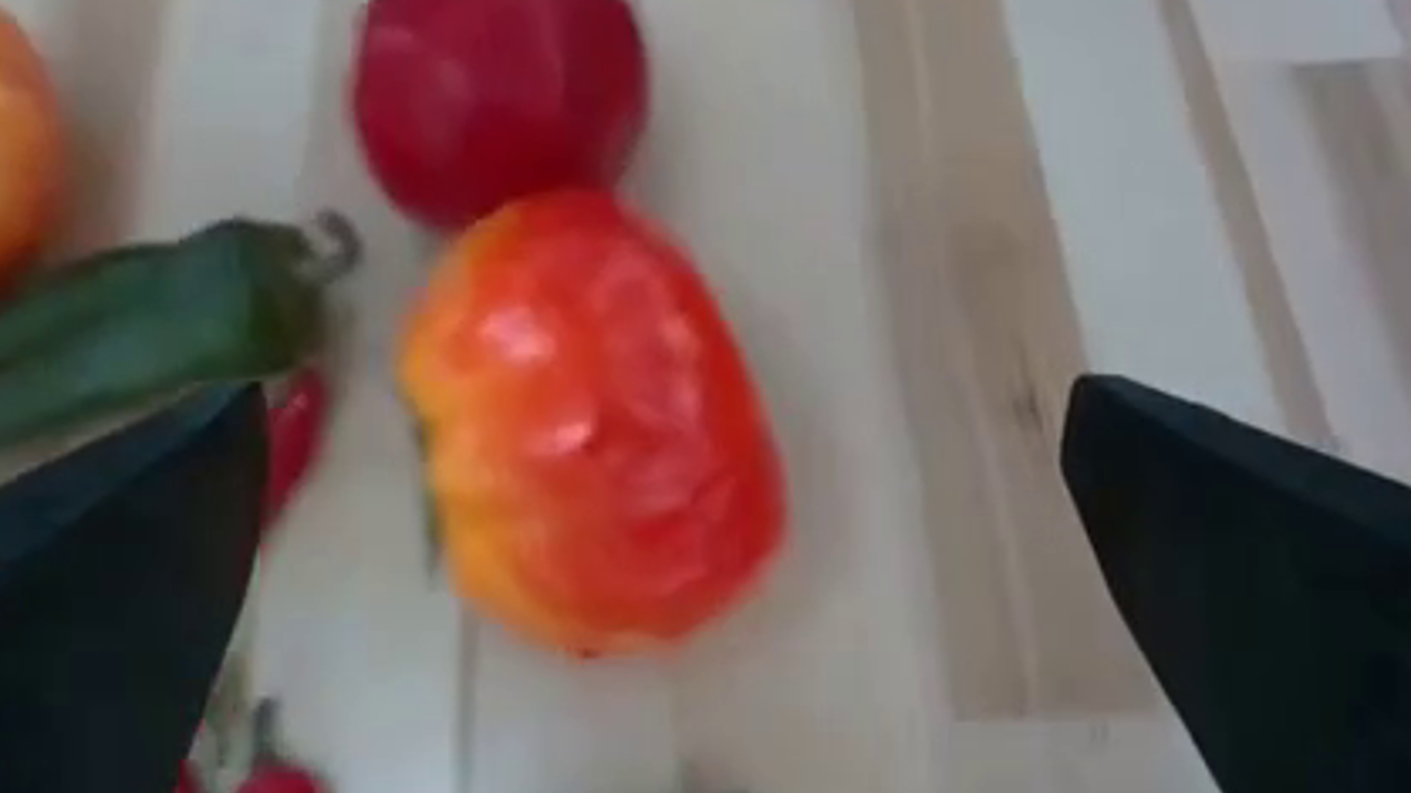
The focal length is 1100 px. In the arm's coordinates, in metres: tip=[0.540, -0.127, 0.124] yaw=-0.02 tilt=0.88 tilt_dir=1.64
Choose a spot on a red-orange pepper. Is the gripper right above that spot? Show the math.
Red-orange pepper: at (585, 420)
Going straight down, the gripper lands at: (684, 581)
Offset right in the picture ~ -0.013 m
Offset up in the picture ~ 0.021 m
Picture right, in the arm's axes = (cos(yaw), sin(yaw)) = (cos(-0.02), sin(-0.02)) = (1.000, -0.020)
Picture up, in the arm's axes = (-sin(yaw), cos(yaw)) = (0.020, 1.000)
Move = offset right * picture right + offset up * picture up = -0.013 * (1.000, -0.020) + 0.021 * (0.020, 1.000) = (-0.013, 0.021) m
New position = tip + move = (0.540, -0.127) + (-0.013, 0.021) = (0.527, -0.106) m
Length of the move = sqrt((-0.013)**2 + 0.021**2) = 0.025 m
Lined up (within 0.02 m)? 0.025 >= 0.02, so no
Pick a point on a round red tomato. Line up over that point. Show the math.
Round red tomato: at (501, 65)
Going straight down, the gripper lands at: (684, 581)
Offset right in the picture ~ -0.031 m
Offset up in the picture ~ 0.100 m
Picture right, in the arm's axes = (cos(yaw), sin(yaw)) = (cos(-0.02), sin(-0.02)) = (1.000, -0.020)
Picture up, in the arm's axes = (-sin(yaw), cos(yaw)) = (0.020, 1.000)
Move = offset right * picture right + offset up * picture up = -0.031 * (1.000, -0.020) + 0.100 * (0.020, 1.000) = (-0.029, 0.101) m
New position = tip + move = (0.540, -0.127) + (-0.029, 0.101) = (0.511, -0.026) m
Length of the move = sqrt((-0.029)**2 + 0.101**2) = 0.105 m
Lined up before the move (within 0.02 m)? 0.105 >= 0.02, so no
